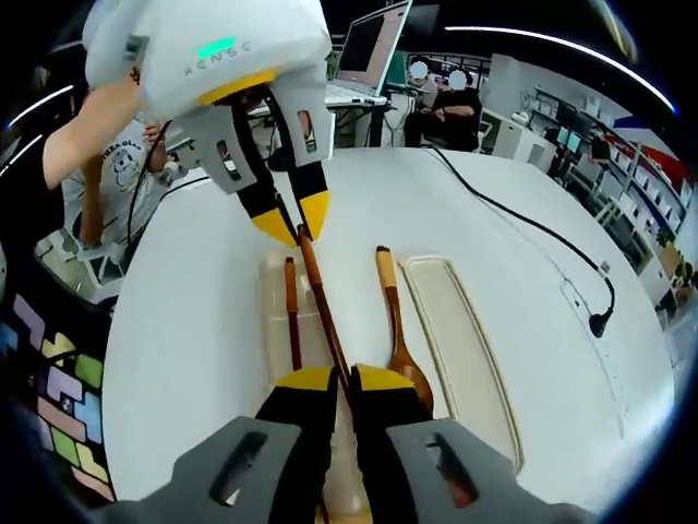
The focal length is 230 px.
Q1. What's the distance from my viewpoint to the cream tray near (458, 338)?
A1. 18 cm

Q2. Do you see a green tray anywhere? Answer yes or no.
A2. no

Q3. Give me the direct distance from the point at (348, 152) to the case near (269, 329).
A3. 40 cm

